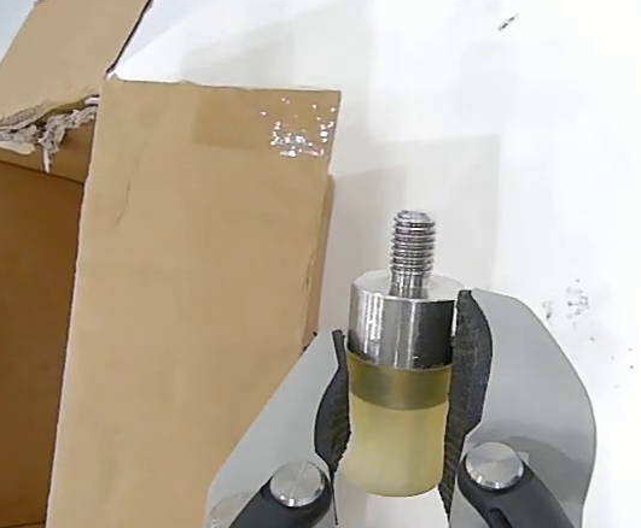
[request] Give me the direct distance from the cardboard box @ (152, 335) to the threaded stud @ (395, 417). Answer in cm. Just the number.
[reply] 17.8
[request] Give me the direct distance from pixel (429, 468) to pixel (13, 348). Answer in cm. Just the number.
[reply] 44.5
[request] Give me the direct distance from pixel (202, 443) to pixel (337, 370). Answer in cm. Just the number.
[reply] 16.7
